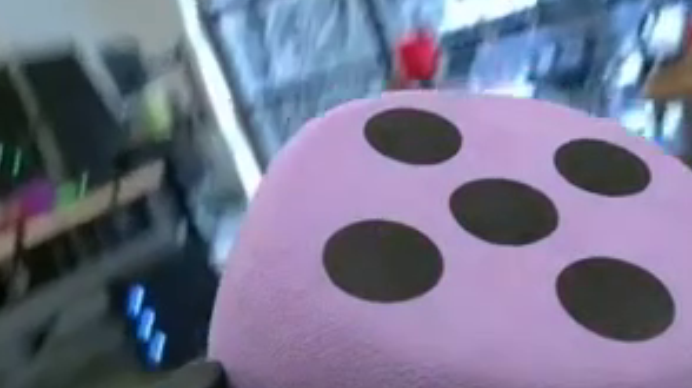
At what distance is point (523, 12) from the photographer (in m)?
4.346

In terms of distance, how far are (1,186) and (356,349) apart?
4.301 meters

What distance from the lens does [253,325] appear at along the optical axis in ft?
0.330

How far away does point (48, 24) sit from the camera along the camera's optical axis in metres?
4.819

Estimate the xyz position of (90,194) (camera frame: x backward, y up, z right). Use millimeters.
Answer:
(-3774, -9, -1201)

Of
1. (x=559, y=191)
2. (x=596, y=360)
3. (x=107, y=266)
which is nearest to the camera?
(x=596, y=360)

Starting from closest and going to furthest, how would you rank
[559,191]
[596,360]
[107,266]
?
[596,360], [559,191], [107,266]

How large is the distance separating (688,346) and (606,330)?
11 mm

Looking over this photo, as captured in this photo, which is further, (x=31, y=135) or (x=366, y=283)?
(x=31, y=135)

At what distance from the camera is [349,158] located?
0.114 metres

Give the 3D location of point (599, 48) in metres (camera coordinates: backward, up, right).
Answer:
(-4.142, 0.798, 1.389)

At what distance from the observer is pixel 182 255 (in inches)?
145.58

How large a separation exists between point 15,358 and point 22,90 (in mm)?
1346

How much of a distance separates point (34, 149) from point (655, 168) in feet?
14.158

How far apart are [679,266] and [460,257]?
0.031 meters

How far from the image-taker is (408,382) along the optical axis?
0.091 meters

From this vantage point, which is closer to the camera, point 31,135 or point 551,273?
point 551,273

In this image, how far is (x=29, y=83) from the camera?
13.390ft

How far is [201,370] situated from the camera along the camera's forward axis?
0.102 m

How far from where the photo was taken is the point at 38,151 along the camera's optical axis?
4.103m

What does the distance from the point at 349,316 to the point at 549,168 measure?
4.1 cm

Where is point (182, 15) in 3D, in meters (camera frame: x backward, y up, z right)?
(-5.254, 1.158, -1.053)

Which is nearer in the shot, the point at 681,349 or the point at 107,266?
the point at 681,349
